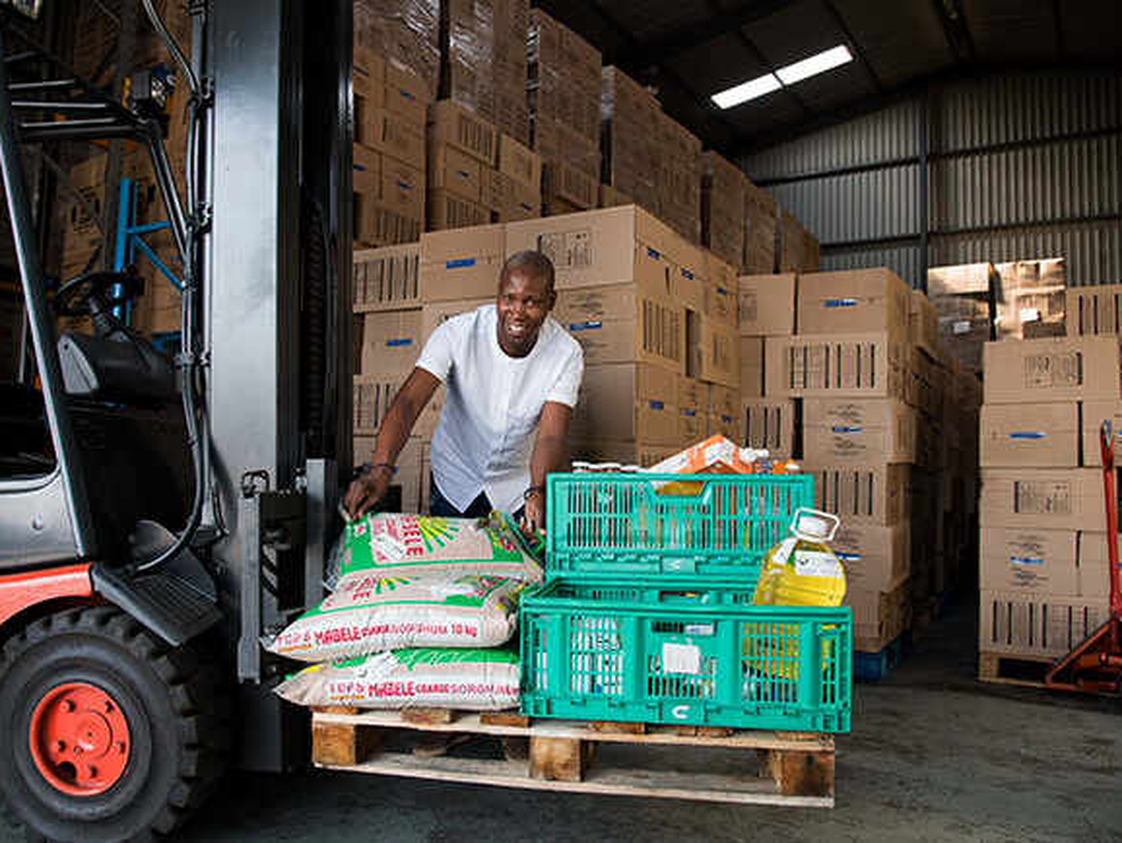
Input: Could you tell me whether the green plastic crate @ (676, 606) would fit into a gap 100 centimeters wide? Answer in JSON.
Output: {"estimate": true}
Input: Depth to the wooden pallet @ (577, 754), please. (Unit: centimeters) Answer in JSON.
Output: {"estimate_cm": 271.8}
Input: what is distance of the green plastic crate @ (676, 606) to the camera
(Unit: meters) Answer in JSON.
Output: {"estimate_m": 2.679}
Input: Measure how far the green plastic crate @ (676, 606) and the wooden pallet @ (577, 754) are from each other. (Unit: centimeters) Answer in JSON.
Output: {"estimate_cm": 34.5}
